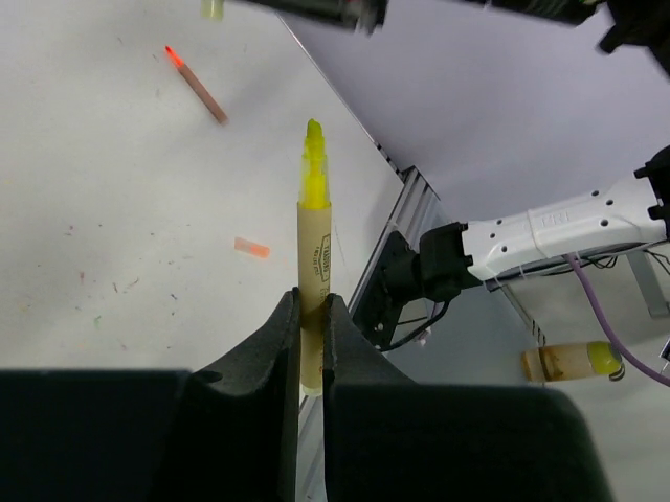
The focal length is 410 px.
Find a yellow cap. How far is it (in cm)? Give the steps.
Position in the image: (603, 356)
Edge pixels: (604, 342), (604, 374)
Apparent span = 374 - 342 = 32 px
Real span ≈ 6.2 cm
Depth = focal length · real span / apparent span = 410 · 6.2 / 32 = 79.4 cm
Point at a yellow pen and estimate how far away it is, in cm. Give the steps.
Position in the image: (315, 196)
Edge pixels: (298, 257), (330, 257)
Apparent span = 330 - 298 = 32 px
Real span ≈ 1.0 cm
Depth = focal length · real span / apparent span = 410 · 1.0 / 32 = 12.8 cm
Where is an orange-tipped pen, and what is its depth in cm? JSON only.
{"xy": [182, 67], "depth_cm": 46.7}
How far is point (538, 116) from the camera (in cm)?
65.4
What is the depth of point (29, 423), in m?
0.033
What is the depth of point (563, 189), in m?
0.717
